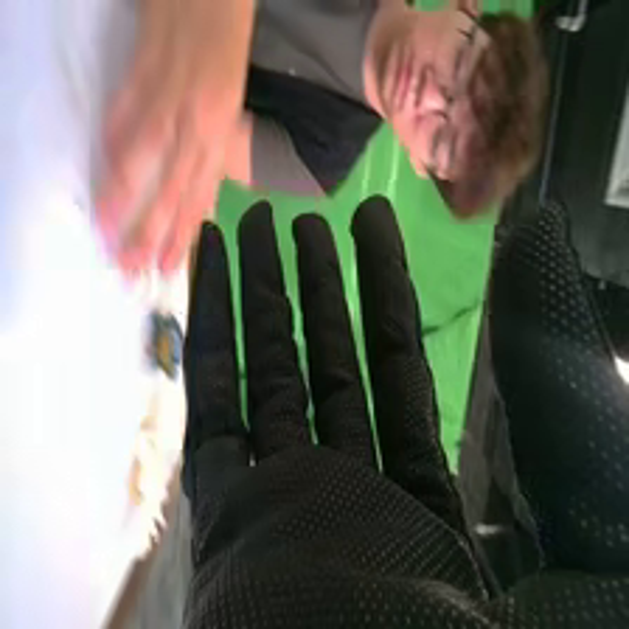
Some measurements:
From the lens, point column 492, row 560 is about 260.6 cm away.
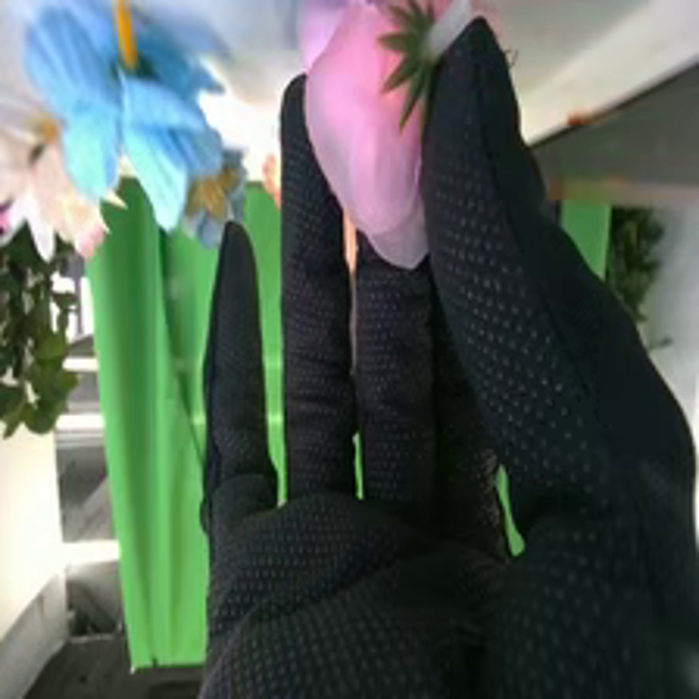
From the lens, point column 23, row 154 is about 16.9 cm away.
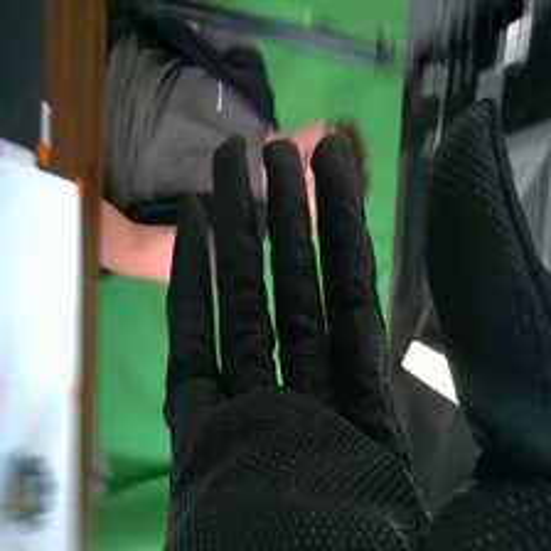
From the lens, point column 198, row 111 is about 80.4 cm away.
